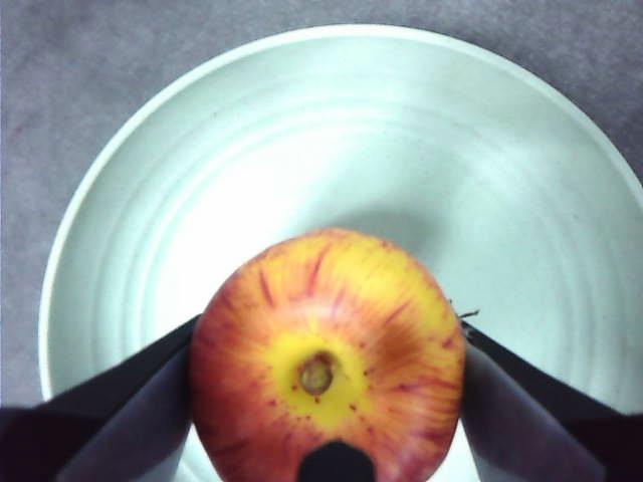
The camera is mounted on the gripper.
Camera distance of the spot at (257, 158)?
Roughly 0.160 m
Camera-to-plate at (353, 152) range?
Roughly 0.160 m
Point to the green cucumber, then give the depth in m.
Not in view
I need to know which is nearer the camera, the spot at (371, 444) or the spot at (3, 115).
The spot at (371, 444)
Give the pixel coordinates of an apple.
(327, 363)
